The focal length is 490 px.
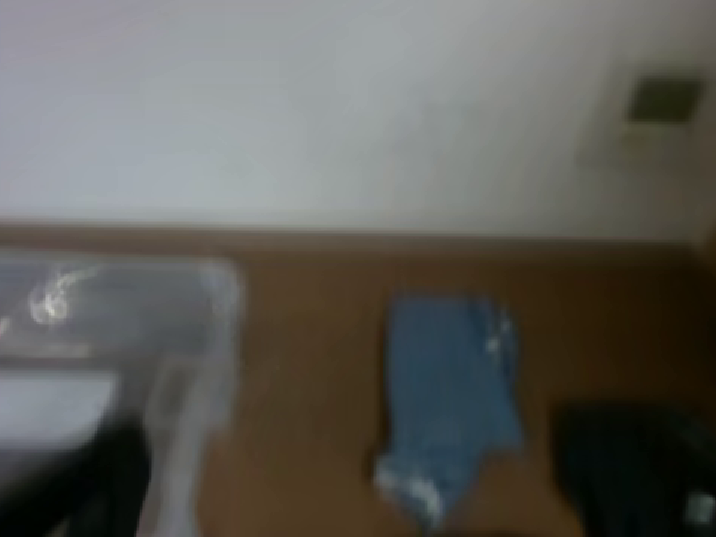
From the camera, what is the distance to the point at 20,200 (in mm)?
616

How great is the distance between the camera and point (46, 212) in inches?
24.77

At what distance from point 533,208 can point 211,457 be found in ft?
1.604

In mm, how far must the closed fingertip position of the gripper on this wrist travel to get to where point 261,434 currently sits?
420

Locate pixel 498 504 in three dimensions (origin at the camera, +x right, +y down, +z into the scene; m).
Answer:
(0.131, 0.218, 0.440)

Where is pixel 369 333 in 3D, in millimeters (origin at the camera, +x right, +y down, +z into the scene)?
(15, 78, 587)

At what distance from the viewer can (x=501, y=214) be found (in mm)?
644

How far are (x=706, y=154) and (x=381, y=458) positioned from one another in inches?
21.69

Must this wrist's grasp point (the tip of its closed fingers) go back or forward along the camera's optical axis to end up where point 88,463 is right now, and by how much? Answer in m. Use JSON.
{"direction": "back", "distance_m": 0.018}

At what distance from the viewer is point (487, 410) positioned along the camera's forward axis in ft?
1.681

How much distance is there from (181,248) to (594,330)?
558 millimetres

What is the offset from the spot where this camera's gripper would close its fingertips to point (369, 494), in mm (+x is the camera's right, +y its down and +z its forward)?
(7, 172, 348)

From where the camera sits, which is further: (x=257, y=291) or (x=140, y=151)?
(x=257, y=291)

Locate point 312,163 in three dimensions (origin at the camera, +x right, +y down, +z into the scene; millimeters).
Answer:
(-54, -127, 588)

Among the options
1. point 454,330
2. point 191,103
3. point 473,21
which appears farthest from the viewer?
point 454,330

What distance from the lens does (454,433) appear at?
490mm

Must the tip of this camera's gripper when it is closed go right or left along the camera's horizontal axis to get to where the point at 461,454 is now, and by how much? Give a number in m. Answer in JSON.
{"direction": "right", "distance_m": 0.099}

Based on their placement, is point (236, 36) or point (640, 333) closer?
point (236, 36)

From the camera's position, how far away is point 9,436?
0.464 m

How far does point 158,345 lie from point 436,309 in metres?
0.332

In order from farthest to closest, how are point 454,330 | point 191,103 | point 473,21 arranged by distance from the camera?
point 454,330
point 191,103
point 473,21

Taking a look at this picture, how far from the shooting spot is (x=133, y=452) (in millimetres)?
87

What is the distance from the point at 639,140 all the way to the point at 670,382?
29.5cm

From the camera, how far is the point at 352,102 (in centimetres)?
53.5

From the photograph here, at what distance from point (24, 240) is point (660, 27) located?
807 millimetres

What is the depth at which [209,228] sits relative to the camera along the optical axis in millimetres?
660

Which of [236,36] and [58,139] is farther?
[58,139]
